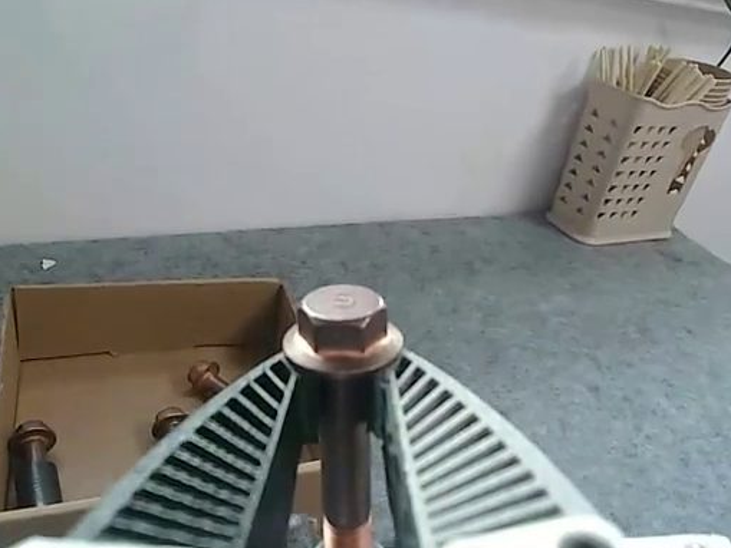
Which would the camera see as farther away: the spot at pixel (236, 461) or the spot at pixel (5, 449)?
The more distant is the spot at pixel (5, 449).

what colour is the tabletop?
The tabletop is a mottled grey.

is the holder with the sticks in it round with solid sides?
no, angular with cut-out holes

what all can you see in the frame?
A bolt held between ribbed gripper fingers, an open cardboard box with more bolts in it, and a perforated holder full of thin sticks on a table by a wall.

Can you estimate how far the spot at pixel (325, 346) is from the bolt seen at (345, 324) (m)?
roughly 0.007 m

